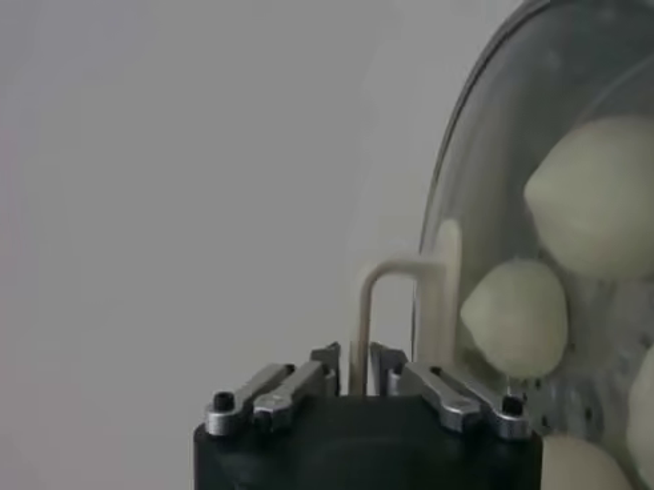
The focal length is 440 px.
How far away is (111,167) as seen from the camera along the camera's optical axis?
1.687 ft

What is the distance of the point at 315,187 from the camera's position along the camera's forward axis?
0.509 metres

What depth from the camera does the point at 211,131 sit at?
0.504 metres

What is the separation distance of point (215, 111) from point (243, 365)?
0.977ft

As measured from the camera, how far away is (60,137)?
51.4 cm

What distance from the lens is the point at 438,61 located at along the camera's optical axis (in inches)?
19.89

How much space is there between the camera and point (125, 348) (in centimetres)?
52.3

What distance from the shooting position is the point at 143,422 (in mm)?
524

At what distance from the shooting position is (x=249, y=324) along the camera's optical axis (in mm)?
524

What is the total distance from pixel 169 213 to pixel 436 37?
37.2cm

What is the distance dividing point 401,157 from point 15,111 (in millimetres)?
450

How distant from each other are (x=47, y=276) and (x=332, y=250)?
0.337 meters

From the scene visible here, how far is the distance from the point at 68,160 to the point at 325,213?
0.306 metres

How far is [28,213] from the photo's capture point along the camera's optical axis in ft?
1.698

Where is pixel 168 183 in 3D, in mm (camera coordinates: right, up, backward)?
(-183, 72, -512)

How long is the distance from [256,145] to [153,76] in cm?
14.1

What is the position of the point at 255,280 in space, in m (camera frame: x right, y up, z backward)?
(-0.085, -0.042, -0.522)

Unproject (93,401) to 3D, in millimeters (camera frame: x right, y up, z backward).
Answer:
(-277, -186, -524)
